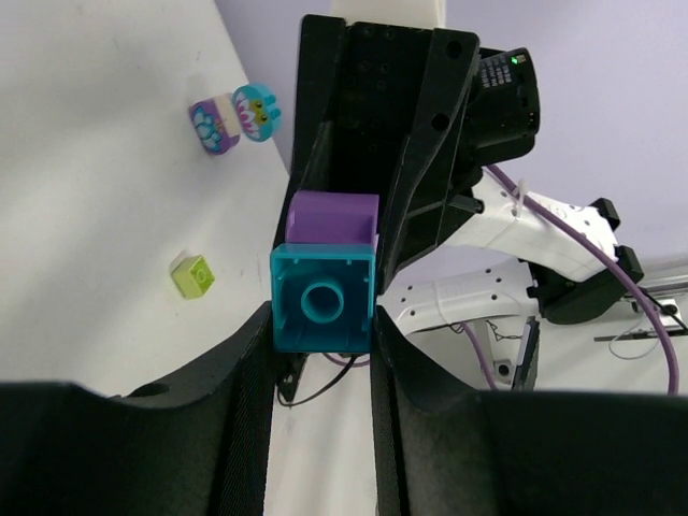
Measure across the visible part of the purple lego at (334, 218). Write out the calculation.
Real size ≈ 2.9 cm
Endpoints: (288, 215), (376, 221)
Apparent size = √((376 - 288)² + (221 - 215)²) = 88 px
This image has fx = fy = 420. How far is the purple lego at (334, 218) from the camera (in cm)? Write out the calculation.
Distance from the camera = focal length · real size / apparent size = 420 · 2.9 / 88 = 13.8 cm
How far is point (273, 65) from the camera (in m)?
0.670
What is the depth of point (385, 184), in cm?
20.7
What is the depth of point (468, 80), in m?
0.180
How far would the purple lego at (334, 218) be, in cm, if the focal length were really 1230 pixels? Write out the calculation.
Distance from the camera = focal length · real size / apparent size = 1230 · 2.9 / 88 = 40.5 cm
